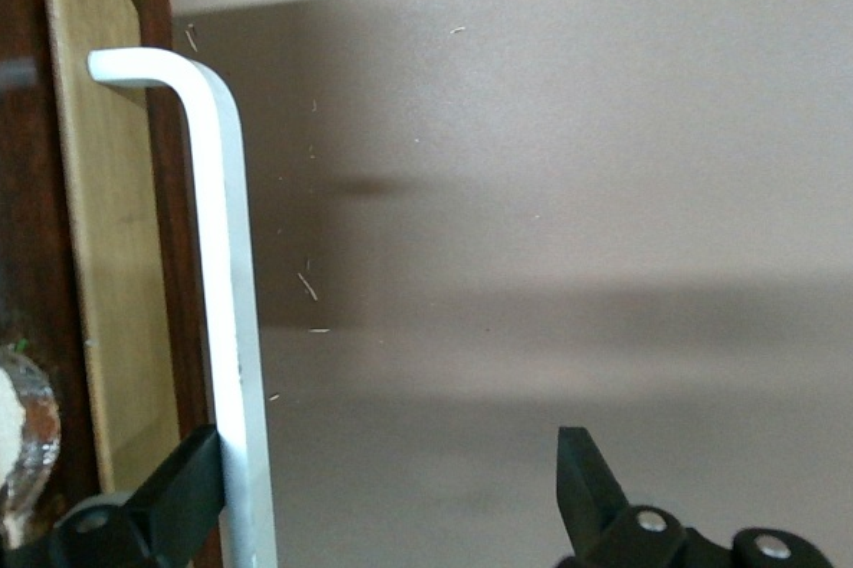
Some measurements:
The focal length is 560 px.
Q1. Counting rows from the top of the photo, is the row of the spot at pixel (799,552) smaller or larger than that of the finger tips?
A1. Larger.

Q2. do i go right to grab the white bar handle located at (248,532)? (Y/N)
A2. N.

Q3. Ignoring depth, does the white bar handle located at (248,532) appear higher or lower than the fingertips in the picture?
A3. Lower.

